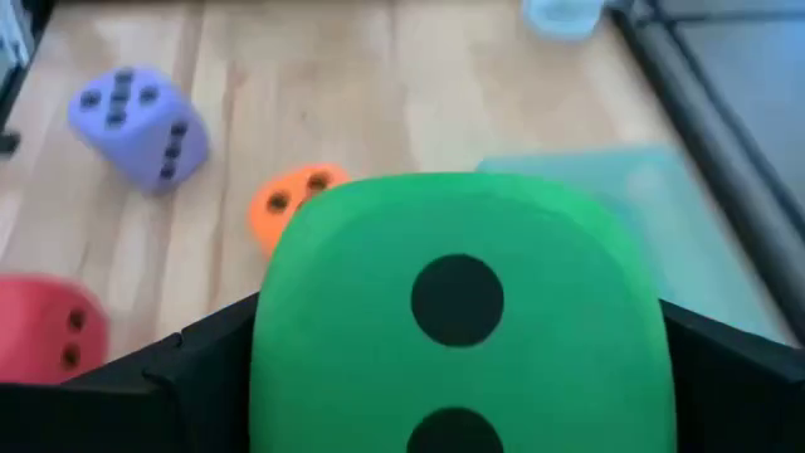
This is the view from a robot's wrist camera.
- Report fingertip-to-orange die at <281, 196> range. Measure in m.
= 0.227
- Report fingertip-to-purple die at <135, 118> range. Measure in m.
= 0.338
- Report fingertip-to-green die at <459, 331> range. Measure in m.
= 0.043
